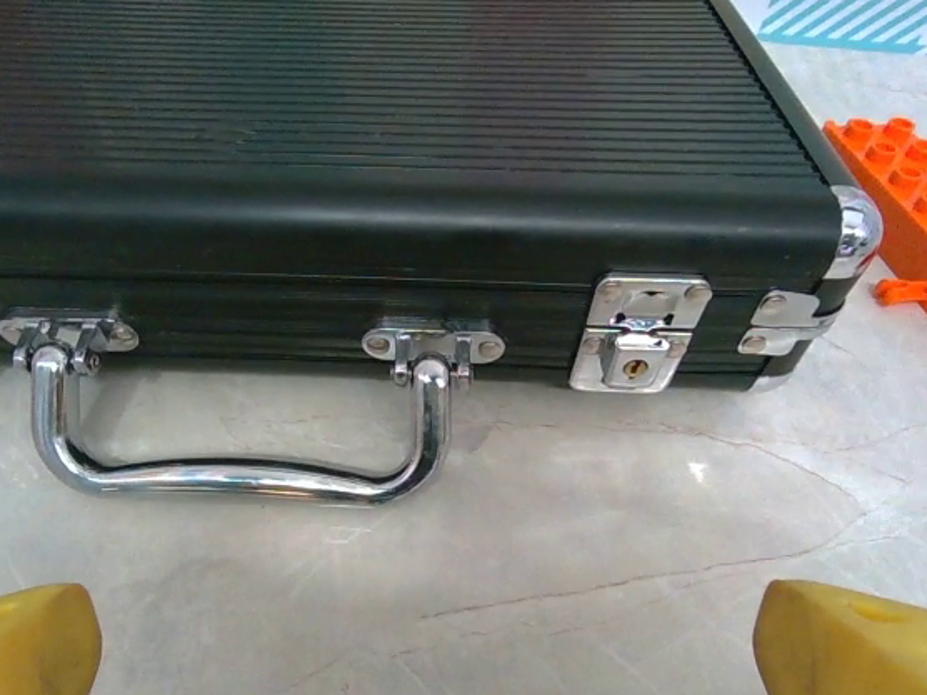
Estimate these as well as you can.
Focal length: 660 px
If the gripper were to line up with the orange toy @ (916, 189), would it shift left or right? right
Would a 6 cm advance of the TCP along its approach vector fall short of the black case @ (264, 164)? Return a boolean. true
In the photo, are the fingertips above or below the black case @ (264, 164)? below
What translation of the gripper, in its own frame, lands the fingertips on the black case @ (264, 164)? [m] 0.037 m left / 0.049 m up / 0.091 m forward
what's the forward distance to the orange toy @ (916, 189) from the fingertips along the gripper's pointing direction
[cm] 16.9 cm
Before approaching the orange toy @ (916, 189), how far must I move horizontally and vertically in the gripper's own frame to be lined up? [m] 0.178 m right / 0.030 m up
